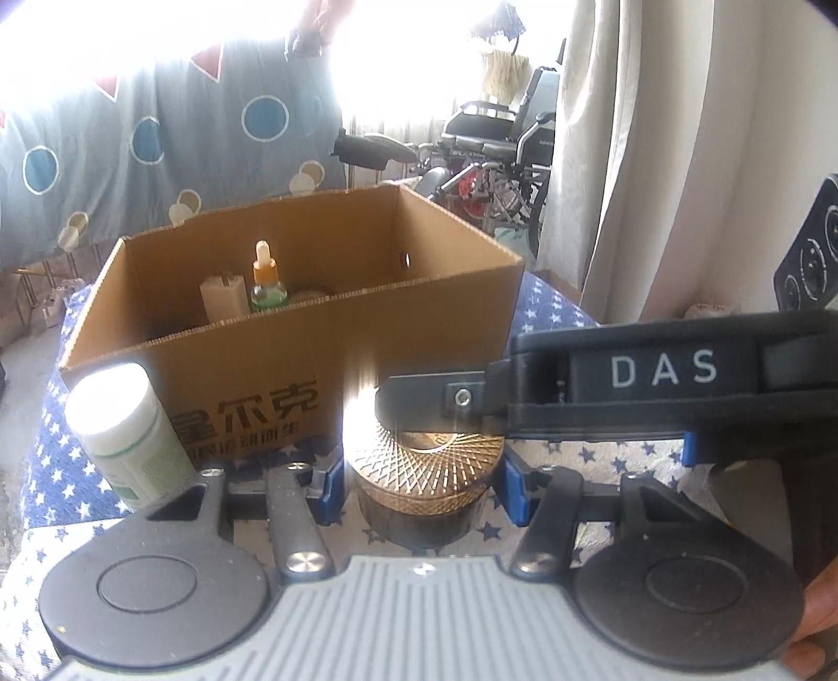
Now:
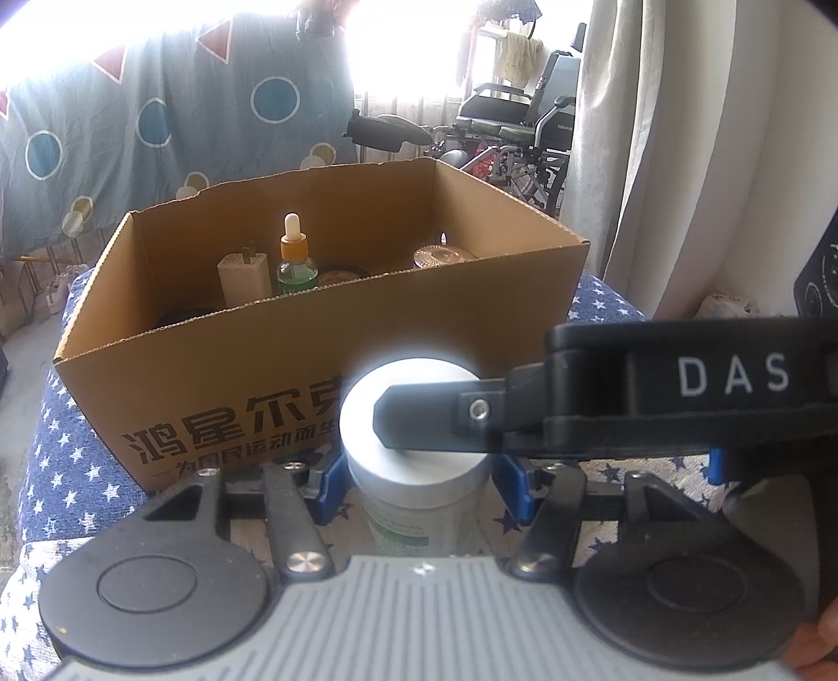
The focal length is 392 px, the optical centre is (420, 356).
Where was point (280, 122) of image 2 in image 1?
[270, 141]
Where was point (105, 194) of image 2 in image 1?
[100, 209]
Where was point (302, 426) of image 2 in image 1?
[267, 428]
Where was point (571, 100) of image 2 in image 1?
[552, 115]
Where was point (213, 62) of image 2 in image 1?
[204, 80]
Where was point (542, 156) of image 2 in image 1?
[525, 171]
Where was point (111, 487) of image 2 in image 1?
[105, 481]
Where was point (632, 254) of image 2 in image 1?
[612, 267]
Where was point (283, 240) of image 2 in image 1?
[255, 265]
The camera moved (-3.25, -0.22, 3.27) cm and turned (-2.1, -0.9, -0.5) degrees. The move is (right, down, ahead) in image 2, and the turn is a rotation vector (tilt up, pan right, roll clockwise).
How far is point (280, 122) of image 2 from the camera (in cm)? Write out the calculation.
In image 1: (270, 141)
Lens distortion: too large to triangulate
Depth ≈ 146.2 cm
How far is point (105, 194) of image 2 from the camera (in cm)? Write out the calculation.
In image 1: (100, 209)
Lens distortion: too large to triangulate
Depth ≈ 120.3 cm
